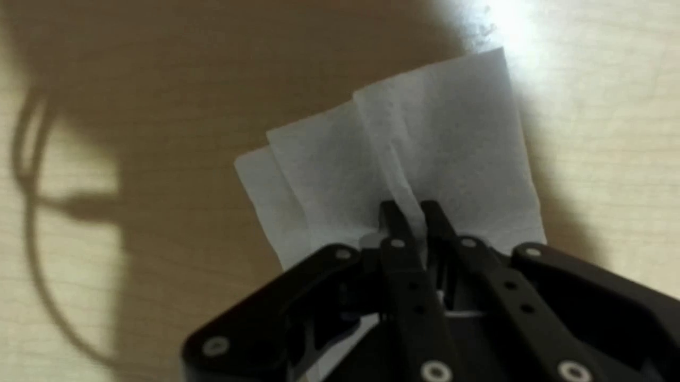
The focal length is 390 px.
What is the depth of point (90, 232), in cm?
18.3
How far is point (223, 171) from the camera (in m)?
0.176
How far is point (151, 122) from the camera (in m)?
0.175
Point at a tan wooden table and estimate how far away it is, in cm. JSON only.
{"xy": [611, 133], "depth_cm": 16.9}
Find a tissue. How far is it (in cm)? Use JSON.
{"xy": [467, 159], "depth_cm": 16.5}
